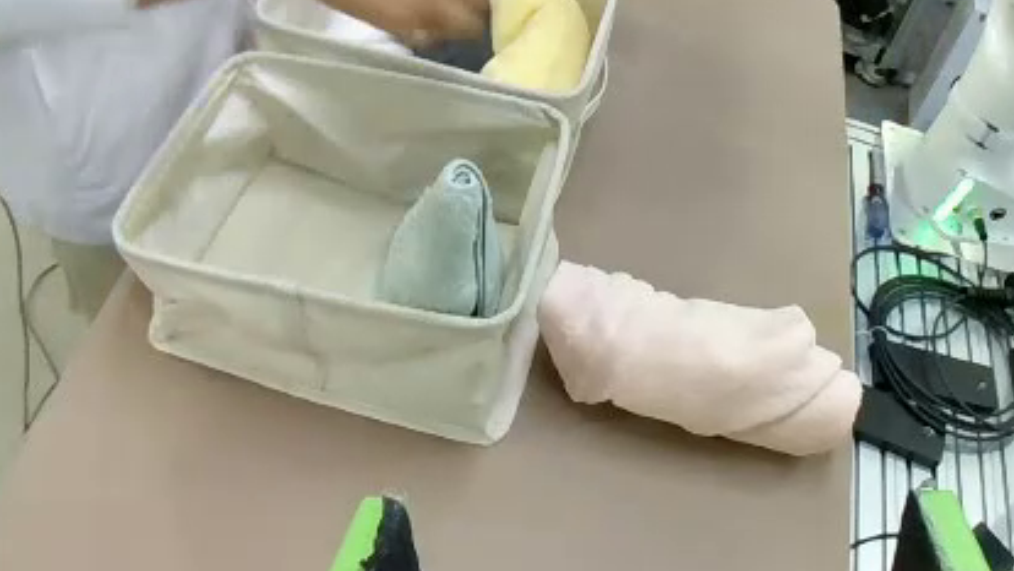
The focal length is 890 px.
Q: What gripper opening do I need for the pale pink towel?
A. 0.093 meters B. 0.043 meters C. 0.201 meters
A: A. 0.093 meters
Q: How long is the pale pink towel in reality?
A. 0.234 meters B. 0.125 meters
A: A. 0.234 meters
